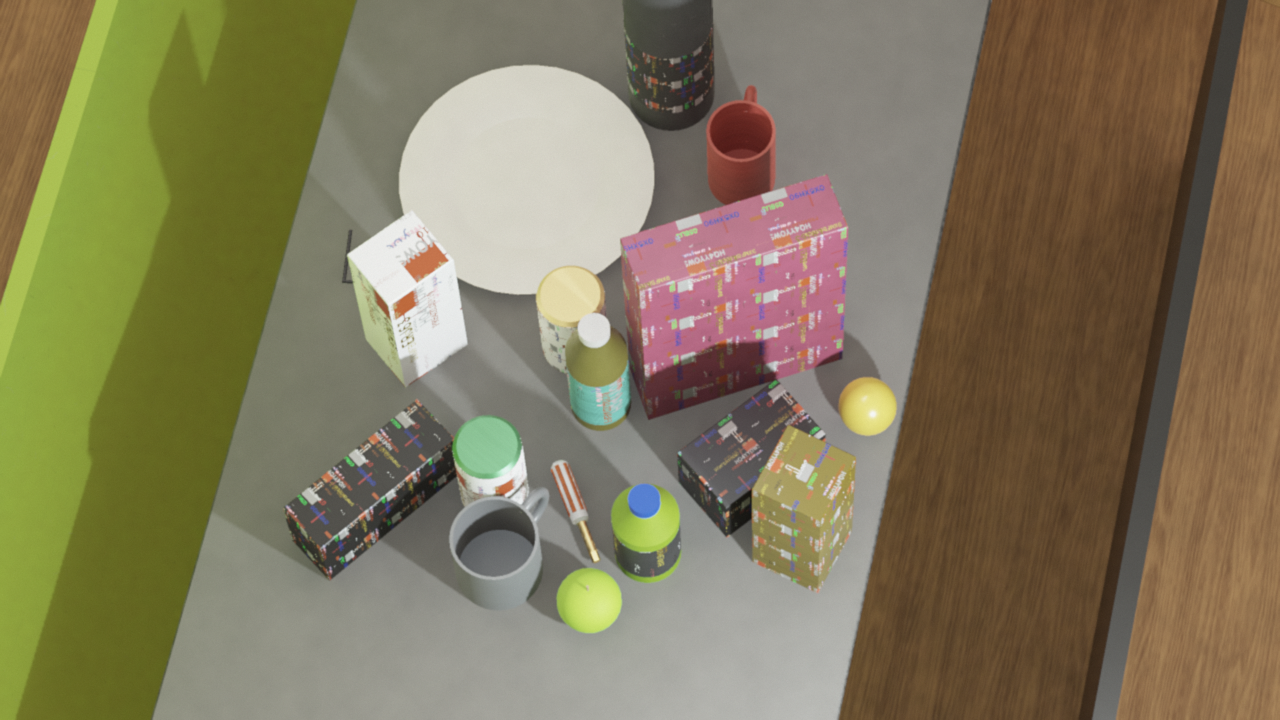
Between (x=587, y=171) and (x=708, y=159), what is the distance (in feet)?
0.449

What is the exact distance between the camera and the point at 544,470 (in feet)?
12.869

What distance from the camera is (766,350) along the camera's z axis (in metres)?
3.880

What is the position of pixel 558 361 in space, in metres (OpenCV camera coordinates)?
(-0.080, 0.001, 3.938)

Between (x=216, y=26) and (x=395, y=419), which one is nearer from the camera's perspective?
(x=395, y=419)

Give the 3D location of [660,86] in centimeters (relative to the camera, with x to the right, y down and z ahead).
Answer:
(2.0, -27.2, 398.2)

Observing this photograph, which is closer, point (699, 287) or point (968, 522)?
point (699, 287)

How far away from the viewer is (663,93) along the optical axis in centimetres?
399.5

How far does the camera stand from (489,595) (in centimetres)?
382.8

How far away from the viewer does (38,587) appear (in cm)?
390.1

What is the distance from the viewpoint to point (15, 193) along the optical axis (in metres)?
4.929

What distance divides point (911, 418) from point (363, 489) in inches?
43.97

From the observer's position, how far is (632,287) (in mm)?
3712

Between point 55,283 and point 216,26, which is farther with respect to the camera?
point 216,26

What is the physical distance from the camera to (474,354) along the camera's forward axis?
397.5 cm

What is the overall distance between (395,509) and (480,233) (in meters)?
0.322

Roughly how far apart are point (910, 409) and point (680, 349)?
1.011m
